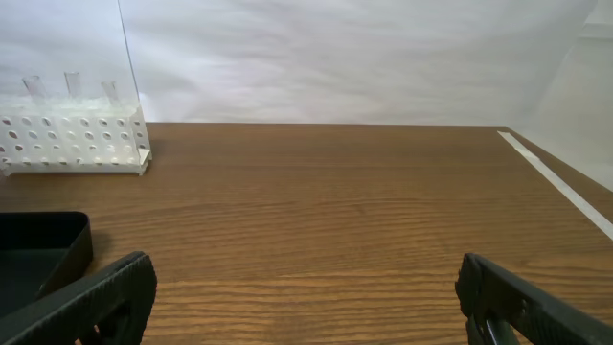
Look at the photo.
fingertips → the tray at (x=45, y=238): 33.4 cm
